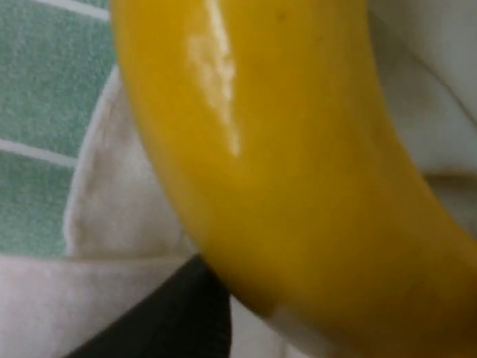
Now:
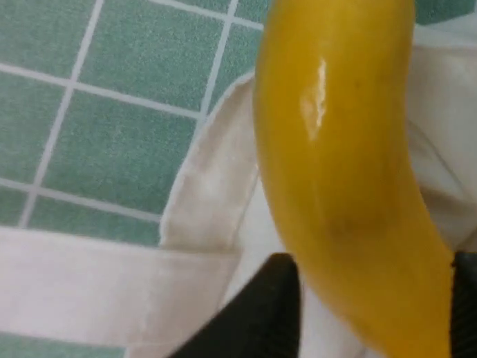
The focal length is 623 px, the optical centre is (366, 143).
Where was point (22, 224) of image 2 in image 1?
out of view
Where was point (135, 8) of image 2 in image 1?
out of view
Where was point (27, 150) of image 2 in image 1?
out of view
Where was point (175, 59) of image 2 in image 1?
out of view
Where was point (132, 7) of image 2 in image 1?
out of view
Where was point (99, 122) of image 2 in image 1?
out of view
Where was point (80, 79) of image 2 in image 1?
out of view
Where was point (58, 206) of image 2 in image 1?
out of view
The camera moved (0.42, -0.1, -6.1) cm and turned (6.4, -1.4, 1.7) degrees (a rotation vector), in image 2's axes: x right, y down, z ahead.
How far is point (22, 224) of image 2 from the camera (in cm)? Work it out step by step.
Match in image 1: out of view, so can't triangulate
Depth ~ 22.0 cm
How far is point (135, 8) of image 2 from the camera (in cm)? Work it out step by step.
Match in image 1: out of view, so can't triangulate
Depth ~ 23.9 cm
